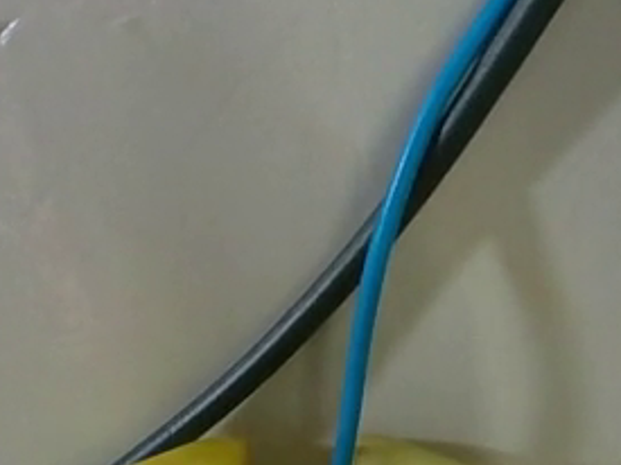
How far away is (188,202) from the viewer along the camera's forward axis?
8.3cm

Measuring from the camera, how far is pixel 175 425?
94 millimetres

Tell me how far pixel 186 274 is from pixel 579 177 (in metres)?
0.038

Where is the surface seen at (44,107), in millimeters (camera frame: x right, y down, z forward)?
(-24, -12, 80)

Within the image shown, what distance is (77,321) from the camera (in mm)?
90

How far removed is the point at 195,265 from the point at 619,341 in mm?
41

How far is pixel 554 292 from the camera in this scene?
0.085 metres

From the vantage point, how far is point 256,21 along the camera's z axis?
75 millimetres

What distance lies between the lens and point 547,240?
0.270 feet

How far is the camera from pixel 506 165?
0.080 m

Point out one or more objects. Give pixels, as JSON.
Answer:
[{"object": "blue cable", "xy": [373, 276]}]

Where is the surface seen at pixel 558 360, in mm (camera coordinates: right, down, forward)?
(24, 12, 88)

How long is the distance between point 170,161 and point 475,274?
30mm

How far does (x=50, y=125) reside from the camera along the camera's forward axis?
81mm

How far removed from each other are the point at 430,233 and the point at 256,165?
0.017 m
